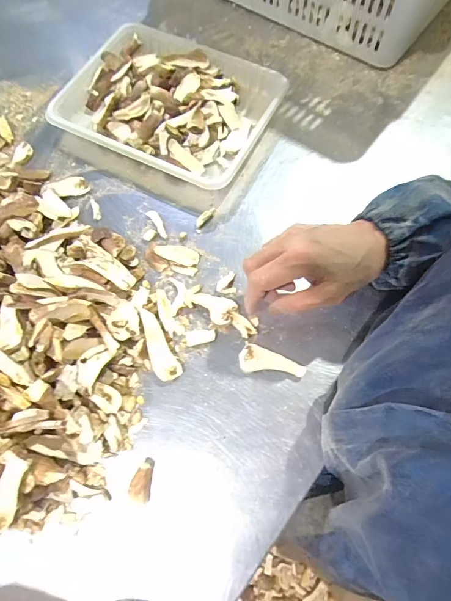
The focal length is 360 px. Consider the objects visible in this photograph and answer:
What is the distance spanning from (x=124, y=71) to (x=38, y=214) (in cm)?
23.2

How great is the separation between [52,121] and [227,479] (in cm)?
46.8

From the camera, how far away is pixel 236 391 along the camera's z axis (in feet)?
1.184

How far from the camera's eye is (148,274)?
407mm

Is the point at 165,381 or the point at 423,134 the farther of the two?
the point at 423,134

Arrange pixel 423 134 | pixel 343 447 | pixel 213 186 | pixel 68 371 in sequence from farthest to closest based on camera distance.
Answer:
pixel 423 134 > pixel 213 186 > pixel 68 371 > pixel 343 447

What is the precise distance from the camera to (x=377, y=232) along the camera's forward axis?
299mm

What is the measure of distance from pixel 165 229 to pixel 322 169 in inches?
8.49

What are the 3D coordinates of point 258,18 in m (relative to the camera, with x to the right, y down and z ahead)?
(0.051, -0.433, 0.548)

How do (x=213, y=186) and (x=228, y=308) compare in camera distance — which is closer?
(x=228, y=308)

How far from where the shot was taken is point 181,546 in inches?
12.43

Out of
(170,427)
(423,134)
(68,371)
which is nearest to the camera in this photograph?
(68,371)

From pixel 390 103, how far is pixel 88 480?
1.873ft

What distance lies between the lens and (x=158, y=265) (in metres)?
0.408

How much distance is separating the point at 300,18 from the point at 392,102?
0.604 feet

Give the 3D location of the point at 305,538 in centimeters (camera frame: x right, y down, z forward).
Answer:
(8.5, 25.1, 37.7)

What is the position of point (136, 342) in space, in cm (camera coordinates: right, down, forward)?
(-9.1, 4.3, 36.5)

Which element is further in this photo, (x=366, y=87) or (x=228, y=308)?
(x=366, y=87)

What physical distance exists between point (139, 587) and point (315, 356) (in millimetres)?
260

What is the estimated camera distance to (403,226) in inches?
11.36

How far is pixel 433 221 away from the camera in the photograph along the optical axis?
280mm

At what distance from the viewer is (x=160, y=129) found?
436 millimetres

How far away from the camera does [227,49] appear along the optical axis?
21.54 inches
